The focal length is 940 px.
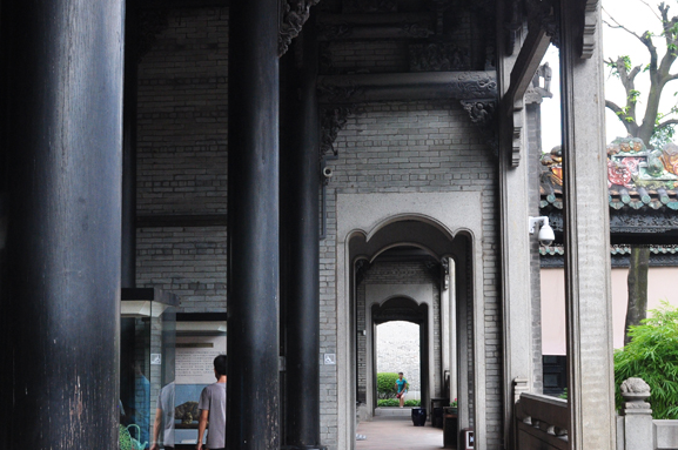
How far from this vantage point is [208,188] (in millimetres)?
11958

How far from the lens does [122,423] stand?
6780 millimetres

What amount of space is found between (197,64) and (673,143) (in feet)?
20.1

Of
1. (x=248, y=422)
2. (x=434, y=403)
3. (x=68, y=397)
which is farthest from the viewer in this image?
(x=434, y=403)

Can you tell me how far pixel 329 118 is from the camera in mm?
11983

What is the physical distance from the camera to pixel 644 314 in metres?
15.6

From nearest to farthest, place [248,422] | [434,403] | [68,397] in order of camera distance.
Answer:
[68,397] → [248,422] → [434,403]

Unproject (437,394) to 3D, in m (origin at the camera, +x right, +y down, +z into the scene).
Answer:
(2.59, 4.45, 24.82)

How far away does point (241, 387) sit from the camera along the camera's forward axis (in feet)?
22.1

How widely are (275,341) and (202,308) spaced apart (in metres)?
5.09

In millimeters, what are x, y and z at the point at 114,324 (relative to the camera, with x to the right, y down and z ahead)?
(-613, 273, 2548)

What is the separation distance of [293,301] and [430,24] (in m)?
3.98

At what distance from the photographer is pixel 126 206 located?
9547 mm

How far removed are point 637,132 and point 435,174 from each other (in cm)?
844

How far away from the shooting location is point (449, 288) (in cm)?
2074

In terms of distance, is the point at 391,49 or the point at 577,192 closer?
the point at 577,192

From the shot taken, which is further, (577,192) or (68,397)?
(577,192)

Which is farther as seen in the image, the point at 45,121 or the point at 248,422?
the point at 248,422

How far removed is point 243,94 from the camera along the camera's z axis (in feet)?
22.5

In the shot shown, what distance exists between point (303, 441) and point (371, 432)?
10.4 m

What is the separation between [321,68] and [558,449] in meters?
6.16

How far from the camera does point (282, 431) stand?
11728 millimetres

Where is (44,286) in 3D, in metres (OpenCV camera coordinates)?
(-0.77, 0.16, 2.44)
